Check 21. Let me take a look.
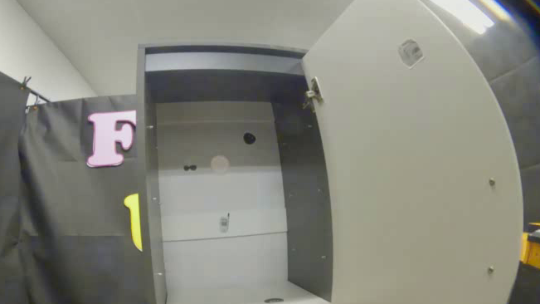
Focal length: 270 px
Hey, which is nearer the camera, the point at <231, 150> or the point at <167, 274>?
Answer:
The point at <167, 274>
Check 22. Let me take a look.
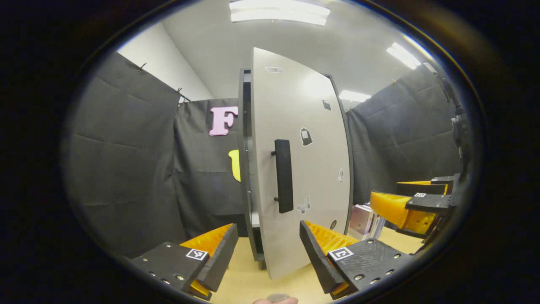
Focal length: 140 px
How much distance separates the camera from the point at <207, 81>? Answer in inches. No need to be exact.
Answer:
Around 93 inches
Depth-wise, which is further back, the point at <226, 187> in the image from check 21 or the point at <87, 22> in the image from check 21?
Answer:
The point at <87, 22> in the image from check 21
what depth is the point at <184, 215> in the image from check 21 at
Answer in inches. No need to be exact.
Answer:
Around 31 inches
